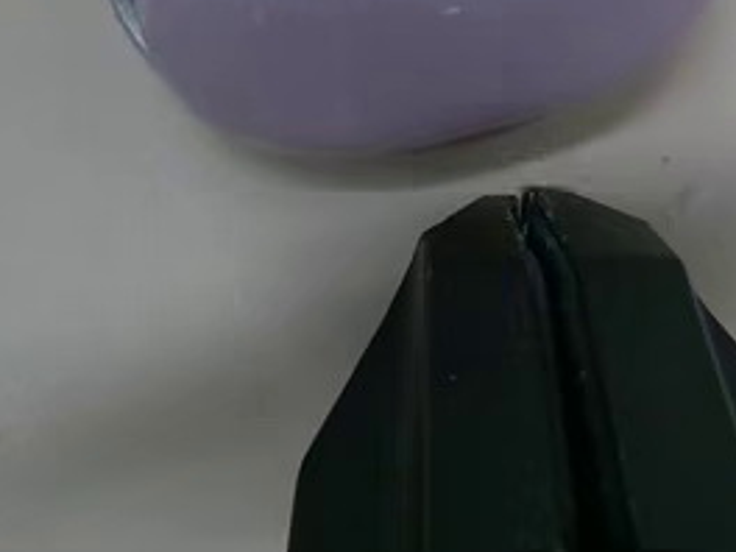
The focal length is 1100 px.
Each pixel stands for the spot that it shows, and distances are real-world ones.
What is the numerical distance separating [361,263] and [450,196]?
10 millimetres

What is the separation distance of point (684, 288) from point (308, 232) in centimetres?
4.0

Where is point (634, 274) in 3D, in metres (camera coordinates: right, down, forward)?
(0.018, 0.000, 0.075)

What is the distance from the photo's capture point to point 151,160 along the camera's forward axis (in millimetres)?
102

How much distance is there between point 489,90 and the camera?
85mm

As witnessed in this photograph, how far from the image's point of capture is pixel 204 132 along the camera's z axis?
0.339ft

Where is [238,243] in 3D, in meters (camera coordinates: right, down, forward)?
(-0.012, -0.003, 0.102)

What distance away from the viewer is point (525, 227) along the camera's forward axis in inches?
3.36

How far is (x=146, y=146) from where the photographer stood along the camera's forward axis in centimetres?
10.2

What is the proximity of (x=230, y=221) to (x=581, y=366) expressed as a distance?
1.75 inches

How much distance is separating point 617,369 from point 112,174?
5.4 cm

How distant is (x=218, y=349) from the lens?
0.335 ft

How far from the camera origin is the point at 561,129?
10.0cm

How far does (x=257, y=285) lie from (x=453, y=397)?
0.04 m

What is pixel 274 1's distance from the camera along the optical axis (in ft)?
0.26

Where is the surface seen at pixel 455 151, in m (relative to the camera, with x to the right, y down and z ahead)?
(0.008, -0.012, 0.099)

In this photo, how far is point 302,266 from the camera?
0.335ft
